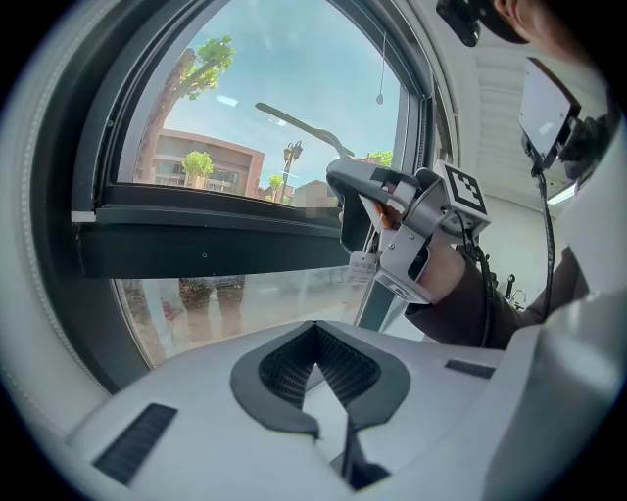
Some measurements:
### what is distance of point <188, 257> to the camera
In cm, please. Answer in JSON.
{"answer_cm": 14.4}

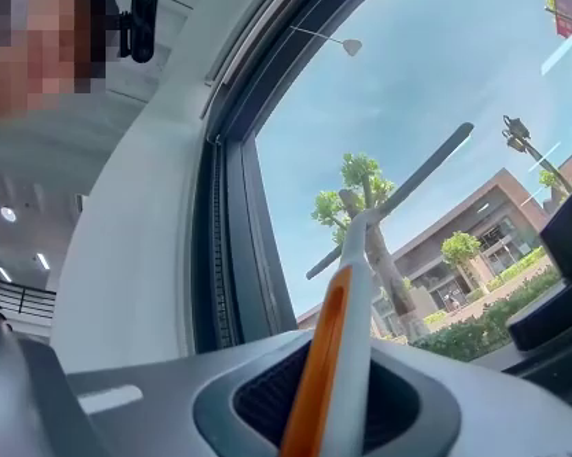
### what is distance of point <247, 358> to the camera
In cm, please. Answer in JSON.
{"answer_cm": 7.5}

